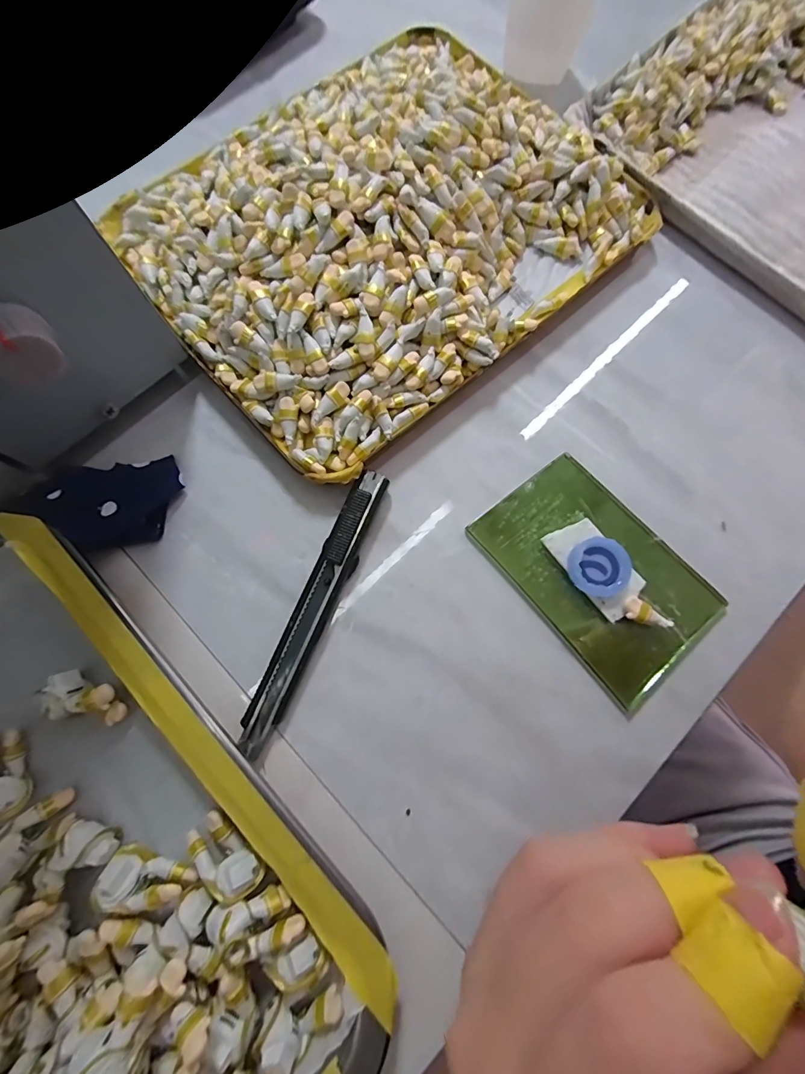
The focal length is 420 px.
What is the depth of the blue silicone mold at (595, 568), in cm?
18.9
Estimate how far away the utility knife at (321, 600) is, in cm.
18.7
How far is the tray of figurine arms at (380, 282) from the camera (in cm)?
21.7
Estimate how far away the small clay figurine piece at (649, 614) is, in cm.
18.4
